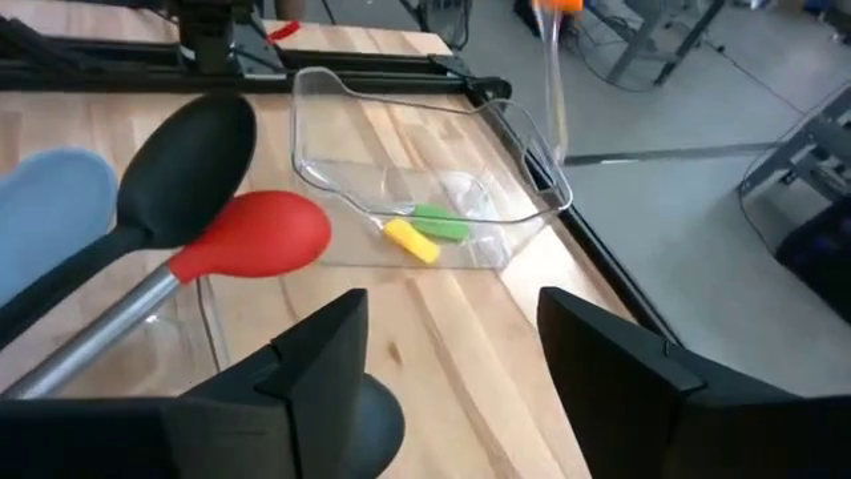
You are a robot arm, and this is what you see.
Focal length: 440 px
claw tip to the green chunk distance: 300 mm
